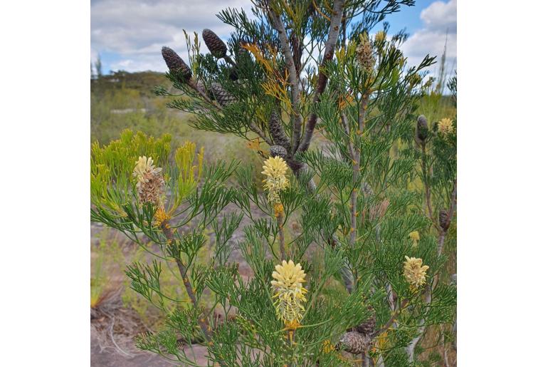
> Please tell me the depth of the branch at pixel (185, 278) as seen from the camera.
about 34.8 inches
> Test: the yellow flower head at pixel (289, 291) width greater than 3 inches?
no
> Do you think the yellow flower head at pixel (289, 291) or the brown seed cone at pixel (278, 131) is closer to the camera?
the yellow flower head
